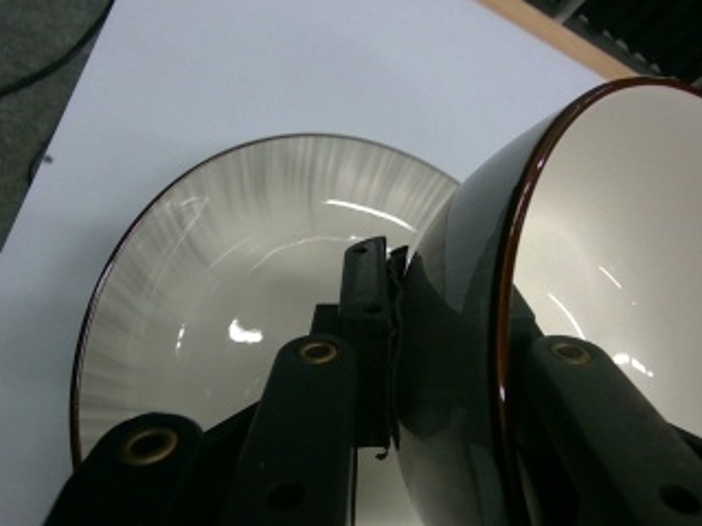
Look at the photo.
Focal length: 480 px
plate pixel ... (235,264)
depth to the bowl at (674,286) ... 0.166 metres
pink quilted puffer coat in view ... no
